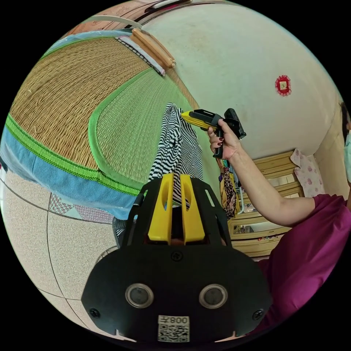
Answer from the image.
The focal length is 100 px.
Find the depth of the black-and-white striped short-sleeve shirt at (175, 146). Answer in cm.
34.0 centimeters
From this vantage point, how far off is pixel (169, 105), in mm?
398 millimeters
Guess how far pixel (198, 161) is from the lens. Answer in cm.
57.4 centimeters
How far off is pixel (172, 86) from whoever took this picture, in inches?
21.3 inches
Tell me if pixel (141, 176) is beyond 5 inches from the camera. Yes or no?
yes
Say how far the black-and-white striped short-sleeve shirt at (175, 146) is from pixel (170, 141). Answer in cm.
2.8 centimeters
